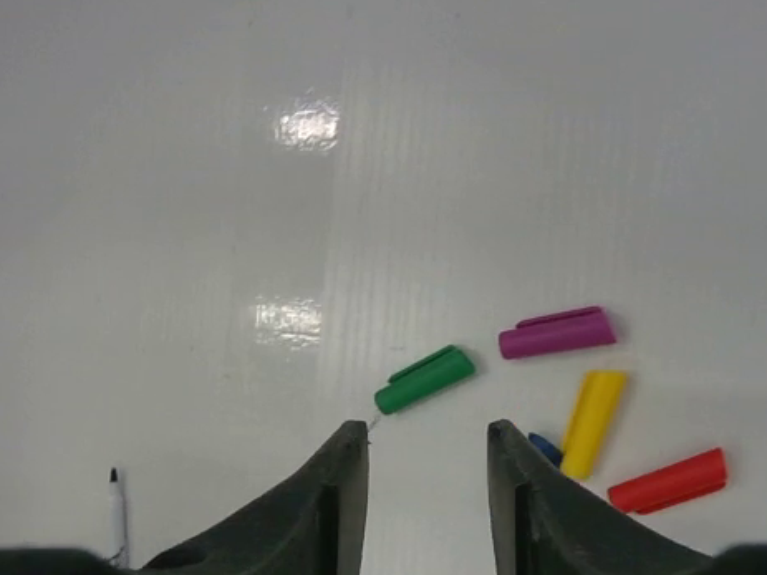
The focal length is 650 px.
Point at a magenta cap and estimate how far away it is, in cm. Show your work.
Position in the image: (583, 327)
Endpoints: (500, 340), (609, 324)
Span in the image = √((609 - 500)² + (340 - 324)²) = 110 px
True span ≈ 4.0 cm
Distance = focal length · true span / span in the image = 650 · 4.0 / 110 = 23.6 cm
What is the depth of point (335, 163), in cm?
27.0
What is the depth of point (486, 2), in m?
0.245
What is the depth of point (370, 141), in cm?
26.4
